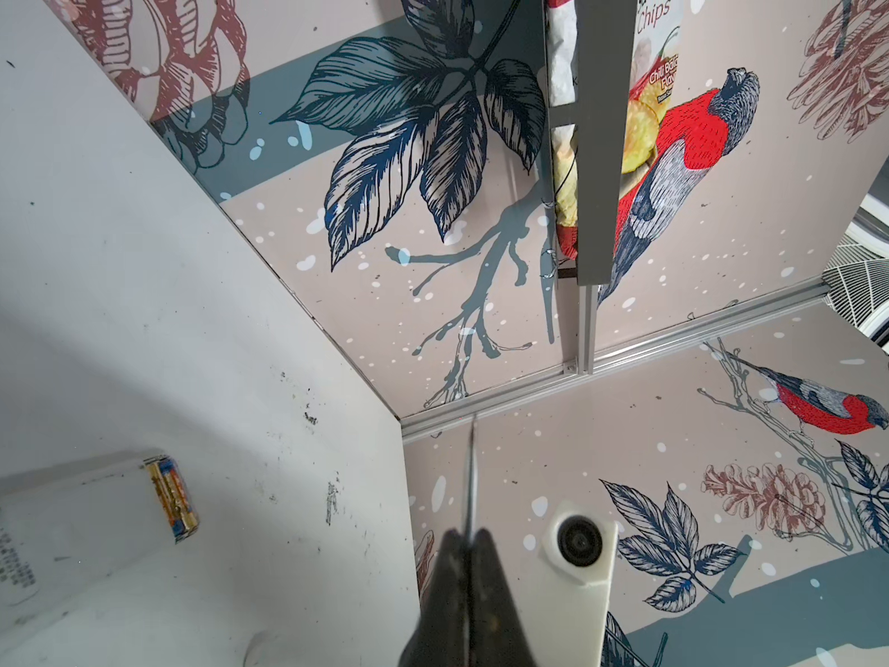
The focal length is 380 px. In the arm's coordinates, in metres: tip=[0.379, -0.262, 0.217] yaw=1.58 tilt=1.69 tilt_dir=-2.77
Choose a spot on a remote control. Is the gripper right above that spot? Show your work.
Remote control: pixel (44, 543)
Where the gripper would land: left of the picture
Gap right in the picture ≈ -0.019 m (as if seen from straight overhead; perspective puts the point's pixel right of the landing spot)
Gap up in the picture ≈ 0.068 m
Picture right, in the arm's axes = (cos(yaw), sin(yaw)) = (cos(1.58), sin(1.58)) = (-0.009, 1.000)
Picture up, in the arm's axes = (-sin(yaw), cos(yaw)) = (-1.000, -0.009)
Move = gap right · picture right + gap up · picture up = -0.019 · (-0.009, 1.000) + 0.068 · (-1.000, -0.009) = (-0.068, -0.020) m
Goal = tip + move = (0.379, -0.262) + (-0.068, -0.020) = (0.311, -0.282) m
Distance to move = √((-0.068)² + (-0.020)²) = 0.071 m
Lined up (within 0.02 m)? 0.071 ≥ 0.02, so no
